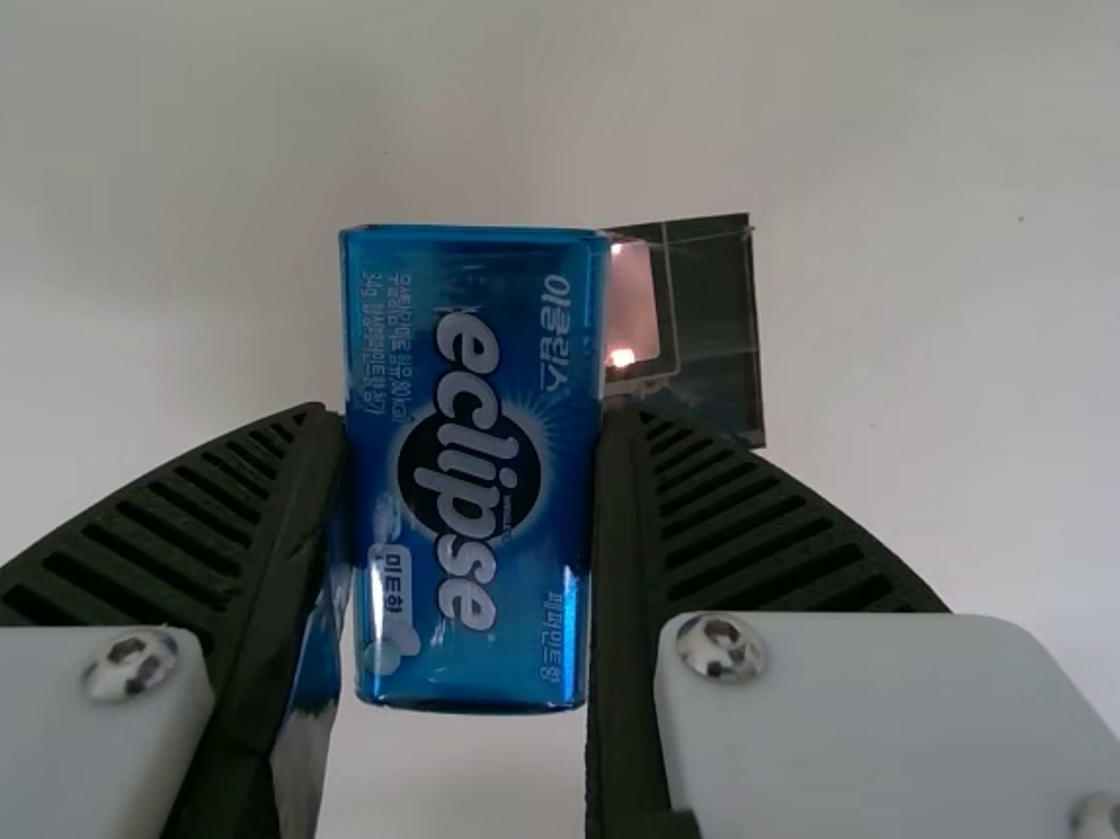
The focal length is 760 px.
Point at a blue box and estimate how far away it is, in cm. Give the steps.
Location: (475, 322)
Endpoints: (474, 229), (474, 711)
Apparent size = 711 - 229 = 482 px
True size ≈ 7.3 cm
Depth = focal length · true size / apparent size = 760 · 7.3 / 482 = 11.5 cm
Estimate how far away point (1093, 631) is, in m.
0.21
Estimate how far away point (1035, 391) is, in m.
0.19
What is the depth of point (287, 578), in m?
0.08
